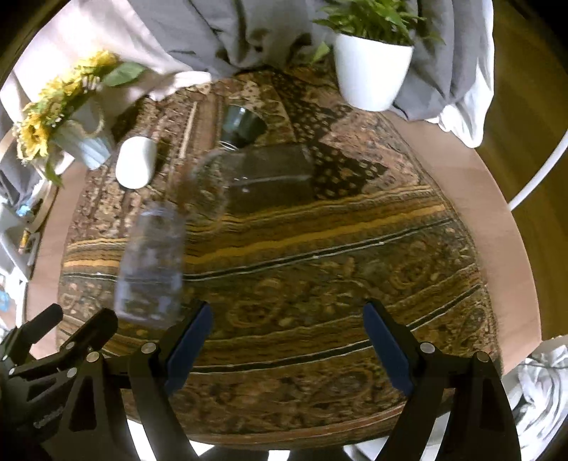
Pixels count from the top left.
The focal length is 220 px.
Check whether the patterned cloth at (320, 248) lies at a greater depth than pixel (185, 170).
Nope
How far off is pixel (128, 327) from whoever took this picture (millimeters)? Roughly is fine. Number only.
202
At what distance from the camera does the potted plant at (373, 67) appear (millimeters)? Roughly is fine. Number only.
245
